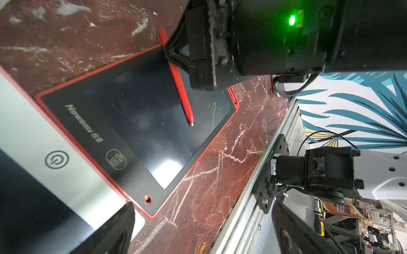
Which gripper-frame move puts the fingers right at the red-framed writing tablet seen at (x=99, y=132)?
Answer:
9.4 cm left, 2.6 cm up and 5.0 cm forward.
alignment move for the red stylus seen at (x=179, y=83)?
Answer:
3.2 cm left and 5.1 cm up in the gripper's frame.
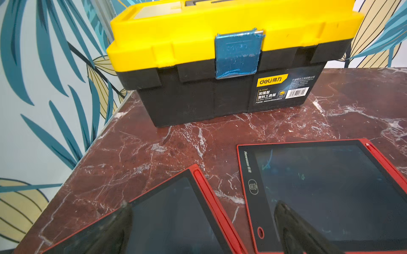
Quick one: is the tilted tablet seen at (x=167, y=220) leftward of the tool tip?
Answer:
yes
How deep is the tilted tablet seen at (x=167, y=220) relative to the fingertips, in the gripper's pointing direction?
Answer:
The tilted tablet seen at (x=167, y=220): 5.5 cm.
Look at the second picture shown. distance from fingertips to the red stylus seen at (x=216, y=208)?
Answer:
Close to 11.3 cm.
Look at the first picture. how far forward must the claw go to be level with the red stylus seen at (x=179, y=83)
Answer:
13.0 cm ahead.
